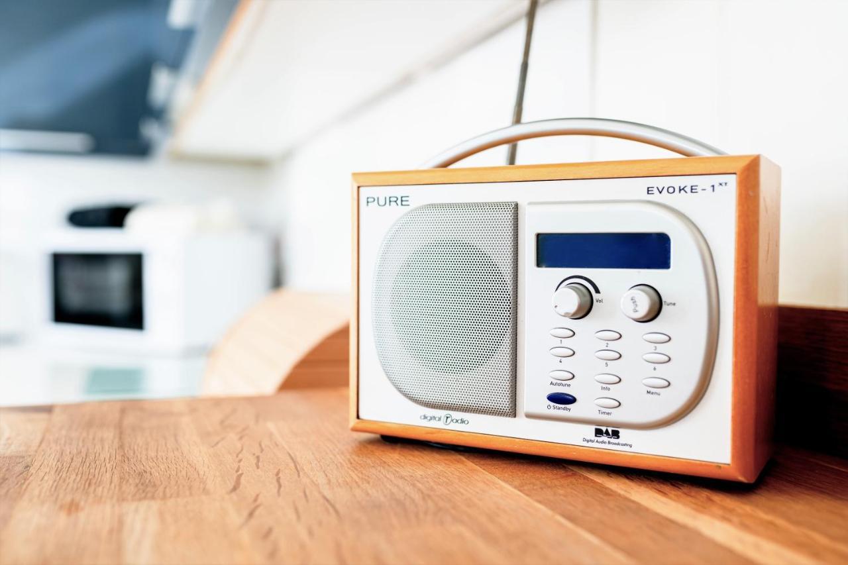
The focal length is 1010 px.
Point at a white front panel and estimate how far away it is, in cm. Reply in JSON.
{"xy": [679, 317], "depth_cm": 50.1}
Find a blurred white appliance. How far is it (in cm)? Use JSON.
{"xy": [149, 287], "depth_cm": 187.6}
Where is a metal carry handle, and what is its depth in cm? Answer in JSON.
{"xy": [575, 130], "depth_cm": 56.7}
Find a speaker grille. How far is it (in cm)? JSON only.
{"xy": [450, 305], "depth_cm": 56.6}
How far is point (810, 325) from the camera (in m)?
0.576
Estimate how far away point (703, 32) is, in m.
0.677
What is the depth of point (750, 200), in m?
0.487
